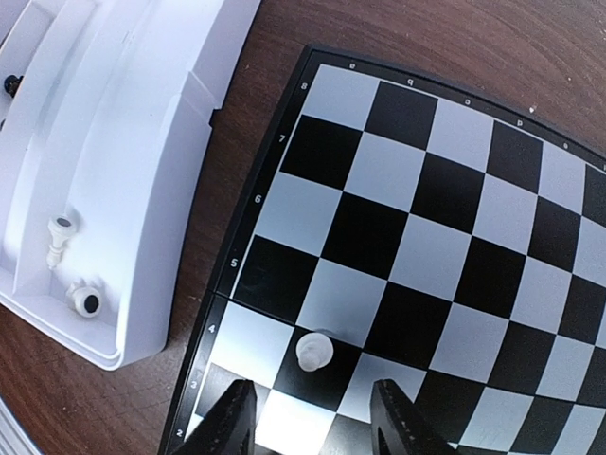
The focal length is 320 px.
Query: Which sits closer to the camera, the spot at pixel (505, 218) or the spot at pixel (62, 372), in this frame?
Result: spot at pixel (505, 218)
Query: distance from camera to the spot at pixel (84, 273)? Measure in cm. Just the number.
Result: 16.8
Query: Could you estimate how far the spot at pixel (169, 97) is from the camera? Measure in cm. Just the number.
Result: 18.1
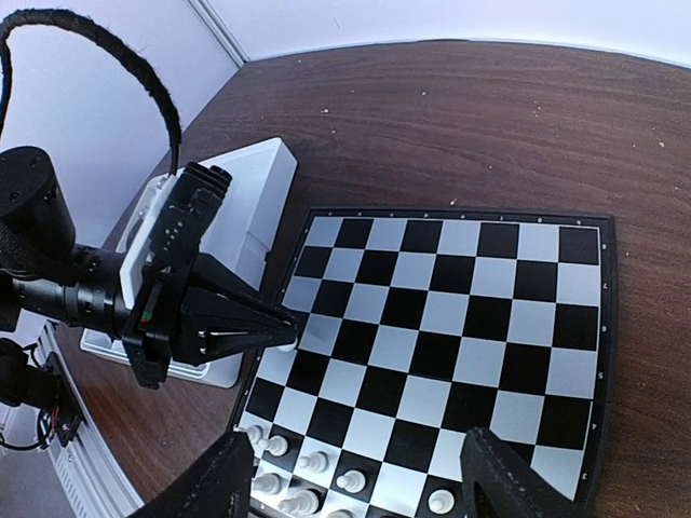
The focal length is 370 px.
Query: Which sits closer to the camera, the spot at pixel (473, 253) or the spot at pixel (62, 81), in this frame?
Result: spot at pixel (473, 253)
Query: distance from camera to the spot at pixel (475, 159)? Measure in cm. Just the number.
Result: 33.4
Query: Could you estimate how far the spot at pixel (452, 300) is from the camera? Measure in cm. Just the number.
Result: 25.7
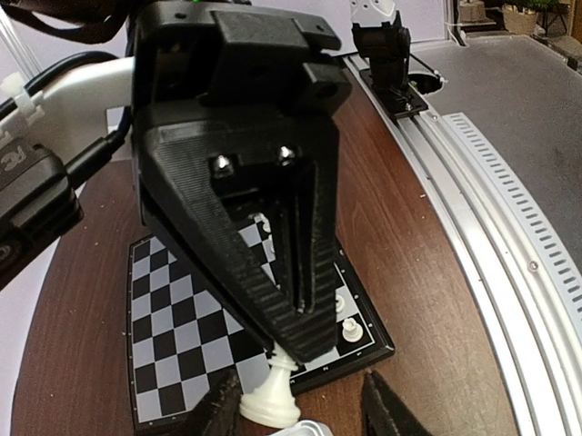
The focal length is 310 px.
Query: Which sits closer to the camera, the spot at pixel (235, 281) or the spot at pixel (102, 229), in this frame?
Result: spot at pixel (235, 281)
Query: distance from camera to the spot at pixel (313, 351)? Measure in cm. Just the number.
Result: 9.0
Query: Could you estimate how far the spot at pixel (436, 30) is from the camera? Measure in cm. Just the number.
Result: 59.7
